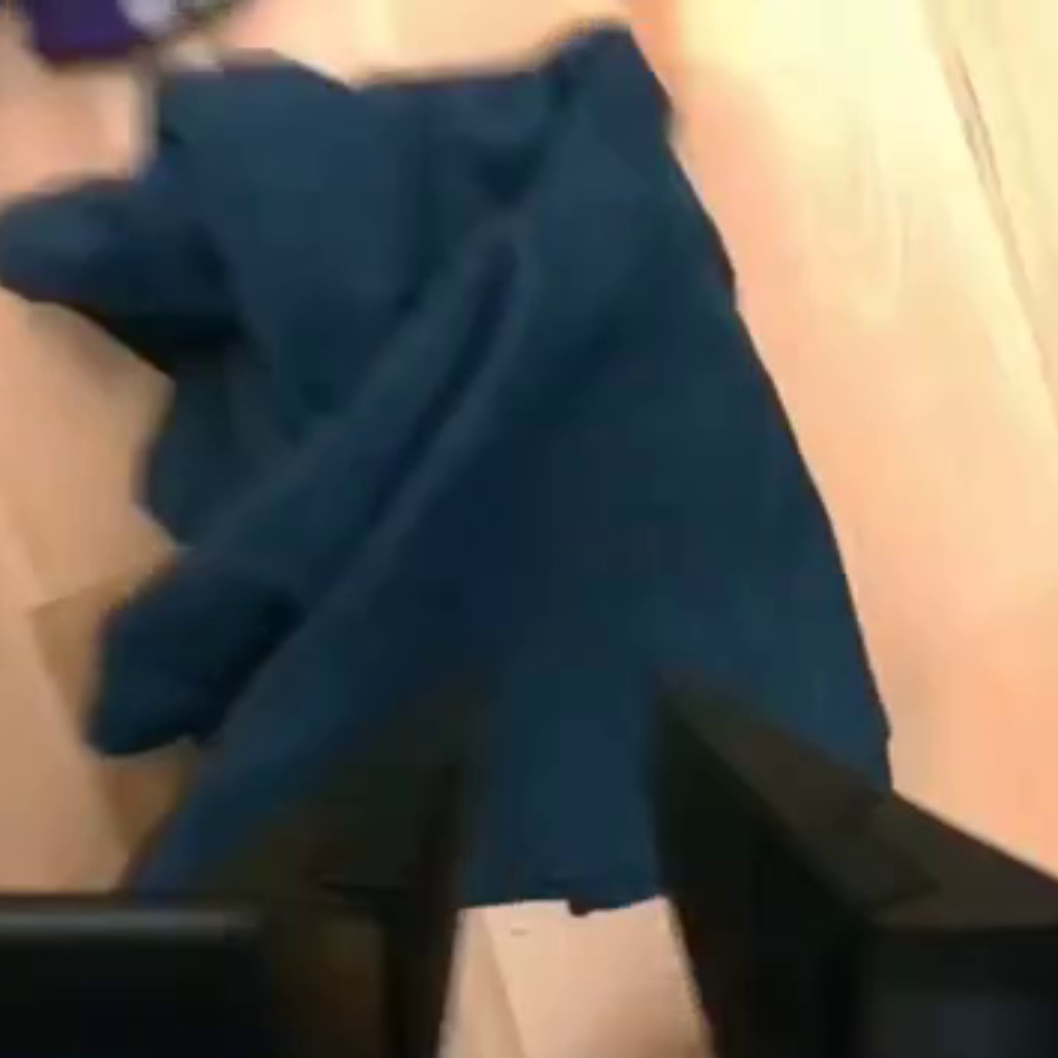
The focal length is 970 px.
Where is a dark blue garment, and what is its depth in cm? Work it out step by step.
Pixel: (479, 488)
Edges: (351, 91), (524, 897)
Apparent size = √((524 − 351)² + (897 − 91)²) = 824 px
Physical size ≈ 19.9 cm
Depth = focal length × physical size / apparent size = 970 × 19.9 / 824 = 23.4 cm
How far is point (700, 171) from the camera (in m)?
0.280
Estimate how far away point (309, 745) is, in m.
0.224
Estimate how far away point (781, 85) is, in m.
0.283
